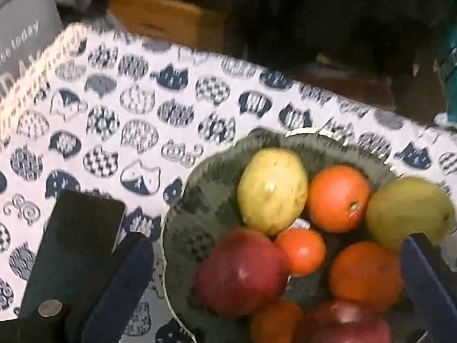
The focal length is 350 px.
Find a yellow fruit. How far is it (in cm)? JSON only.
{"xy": [273, 190], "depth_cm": 29.7}
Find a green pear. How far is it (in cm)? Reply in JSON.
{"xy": [407, 214], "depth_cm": 26.2}
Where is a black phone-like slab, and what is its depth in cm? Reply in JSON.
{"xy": [72, 257], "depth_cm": 26.6}
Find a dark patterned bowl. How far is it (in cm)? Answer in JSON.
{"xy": [186, 211], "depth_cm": 33.2}
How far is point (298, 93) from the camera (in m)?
0.417
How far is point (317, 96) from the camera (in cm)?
42.0
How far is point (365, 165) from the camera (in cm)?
35.5
